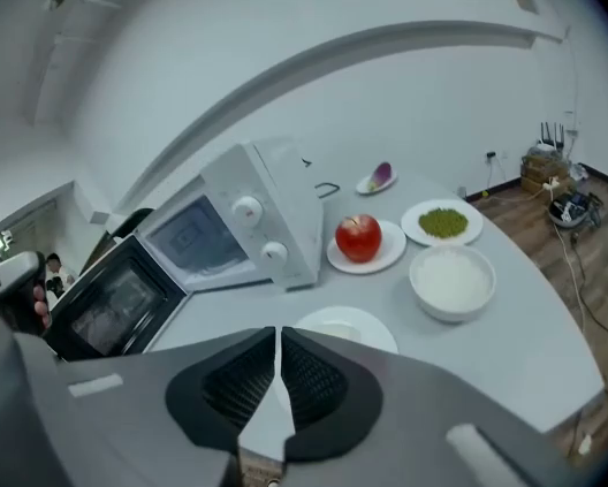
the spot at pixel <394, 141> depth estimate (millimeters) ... 1091
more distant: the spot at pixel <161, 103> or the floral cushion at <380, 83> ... floral cushion not visible
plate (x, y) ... <350, 326>
